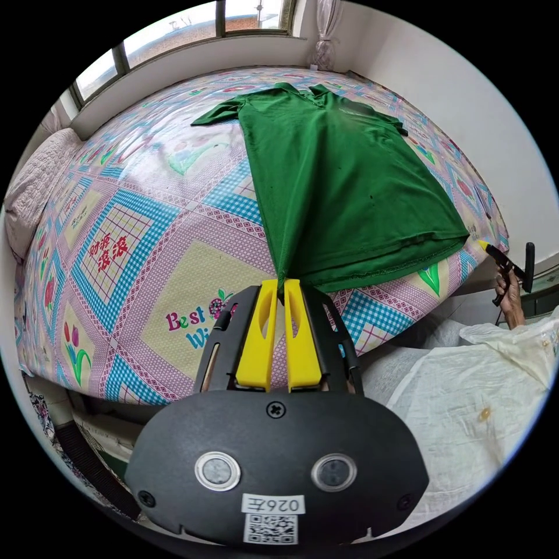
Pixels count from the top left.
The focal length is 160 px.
The image puts point (179,349) at a depth of one hundred sixty-seven millimetres.
The estimated depth of point (267,258) from the camera is one hundred ninety-two millimetres.
The range from the camera to point (395,279) is two hundred seven millimetres.
distance from point (179,349) to point (267,258) is roughly one hundred fifty-eight millimetres
Point (184,193) appears at a camera distance of two hundred eight millimetres.
